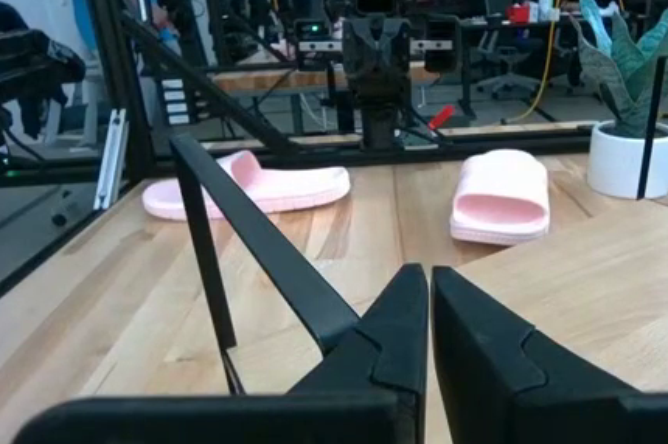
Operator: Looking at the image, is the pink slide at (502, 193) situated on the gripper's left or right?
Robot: right
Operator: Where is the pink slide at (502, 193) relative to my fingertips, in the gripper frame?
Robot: right: 10.2 cm, down: 11.9 cm, forward: 38.6 cm
